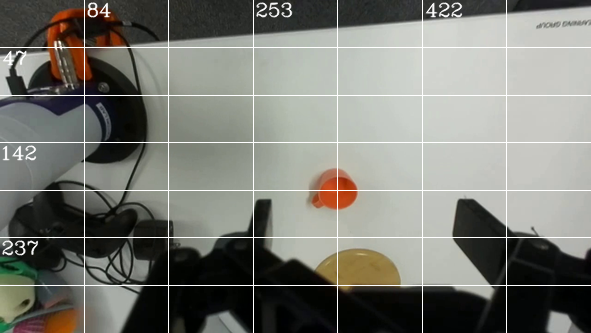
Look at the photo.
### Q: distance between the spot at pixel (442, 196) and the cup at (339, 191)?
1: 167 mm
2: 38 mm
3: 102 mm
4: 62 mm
1: 167 mm

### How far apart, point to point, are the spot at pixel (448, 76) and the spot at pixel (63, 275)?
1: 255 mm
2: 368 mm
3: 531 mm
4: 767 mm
4: 767 mm

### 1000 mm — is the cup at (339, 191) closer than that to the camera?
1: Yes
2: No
1: Yes

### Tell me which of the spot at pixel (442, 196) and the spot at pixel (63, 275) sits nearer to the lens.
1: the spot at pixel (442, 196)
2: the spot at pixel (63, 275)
1: the spot at pixel (442, 196)

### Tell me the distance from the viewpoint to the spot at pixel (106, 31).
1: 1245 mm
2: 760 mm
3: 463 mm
3: 463 mm

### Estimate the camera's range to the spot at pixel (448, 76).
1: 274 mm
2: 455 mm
2: 455 mm

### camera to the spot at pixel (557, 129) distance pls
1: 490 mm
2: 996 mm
1: 490 mm

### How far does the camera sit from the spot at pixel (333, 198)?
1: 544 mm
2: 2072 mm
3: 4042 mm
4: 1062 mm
1: 544 mm

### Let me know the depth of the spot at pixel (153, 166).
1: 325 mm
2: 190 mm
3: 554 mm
3: 554 mm

